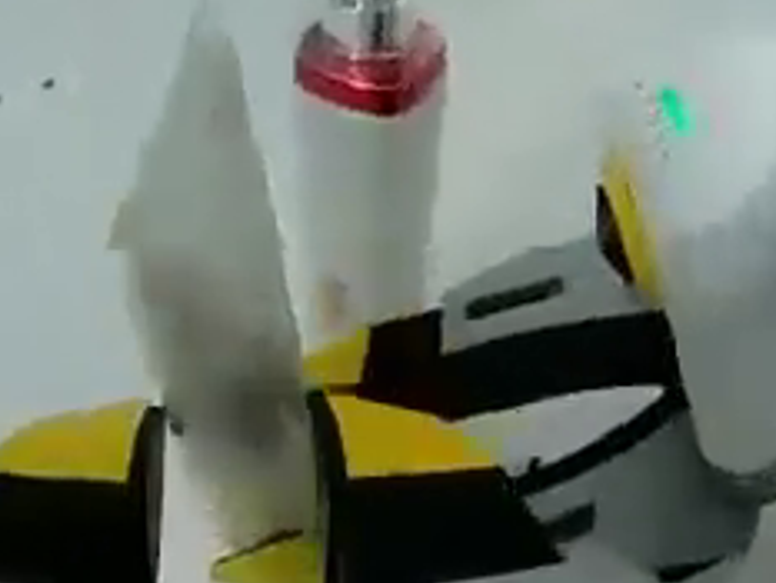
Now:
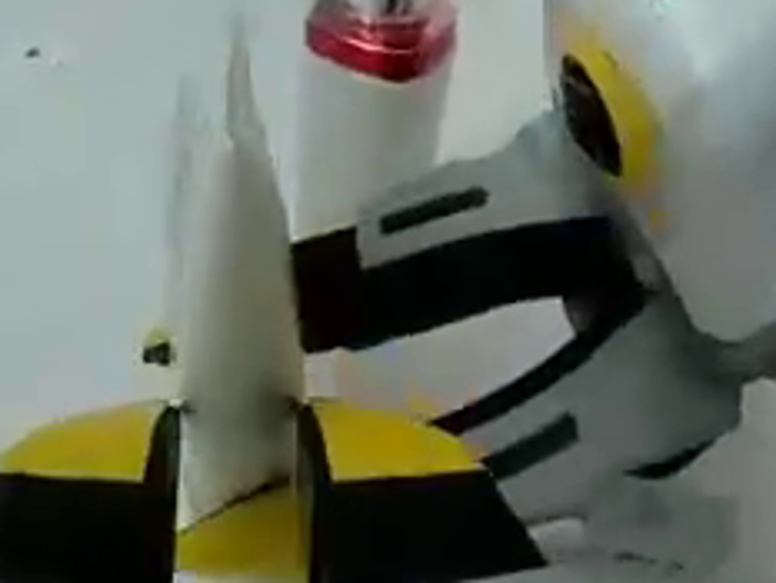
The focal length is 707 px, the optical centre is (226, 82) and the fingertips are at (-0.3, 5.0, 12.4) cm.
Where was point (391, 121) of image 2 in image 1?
[384, 155]
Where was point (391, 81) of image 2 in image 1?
[380, 116]
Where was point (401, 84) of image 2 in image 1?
[390, 119]
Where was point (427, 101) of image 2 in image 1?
[421, 134]
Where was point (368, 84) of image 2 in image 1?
[358, 120]
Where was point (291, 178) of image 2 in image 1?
[289, 207]
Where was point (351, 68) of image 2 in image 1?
[341, 104]
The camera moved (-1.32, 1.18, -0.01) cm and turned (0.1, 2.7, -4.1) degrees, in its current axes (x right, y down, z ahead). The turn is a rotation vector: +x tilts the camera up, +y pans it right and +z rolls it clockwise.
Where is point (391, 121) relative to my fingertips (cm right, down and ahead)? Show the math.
Match in image 1: (384, 155)
Lens distortion: small
Corrected for the turn = (384, 155) rotated by (-0.1, -2.7, 4.1) degrees = (344, 165)
Disparity in x = 344 - 391 = -47 px
Pixels from centre = 344 - 226 = 118 px
Depth = (focal length * move right - pixels from centre * move ahead) / disparity = (707 * (-1.32) - 118 * (-0.01)) / (-47) = (-933.24 - (-1.18)) / (-47) = -932.06 / (-47) = 19.8 cm
Right of the camera = (x - centre x) * depth / focal length = (391 - 226) * 19.8 / 707 = 4.6 cm
Down from the camera = (y - centre y) * depth / focal length = (121 - 82) * 19.8 / 707 = 1.1 cm
Offset = (right, down, depth) - fingertips = (4.6, 1.1, 19.8) - (-0.3, 5.0, 12.4) = (4.9, -3.9, 7.4) cm
Between the fingers? no
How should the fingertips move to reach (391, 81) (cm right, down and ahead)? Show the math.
Match in image 1: (380, 116)
Lens distortion: small
Corrected for the turn = (380, 116) rotated by (-0.1, -2.7, 4.1) degrees = (343, 127)
Disparity in x = 343 - 391 = -48 px
Pixels from centre = 343 - 226 = 117 px
Depth = (focal length * move right - pixels from centre * move ahead) / disparity = (707 * (-1.32) - 117 * (-0.01)) / (-48) = (-933.24 - (-1.17)) / (-48) = -932.07 / (-48) = 19.4 cm
Right of the camera = (x - centre x) * depth / focal length = (391 - 226) * 19.4 / 707 = 4.5 cm
Down from the camera = (y - centre y) * depth / focal length = (81 - 82) * 19.4 / 707 = 0.0 cm
Offset = (right, down, depth) - fingertips = (4.5, 0.0, 19.4) - (-0.3, 5.0, 12.4) = (4.8, -5.0, 7.0) cm
Between the fingers? no
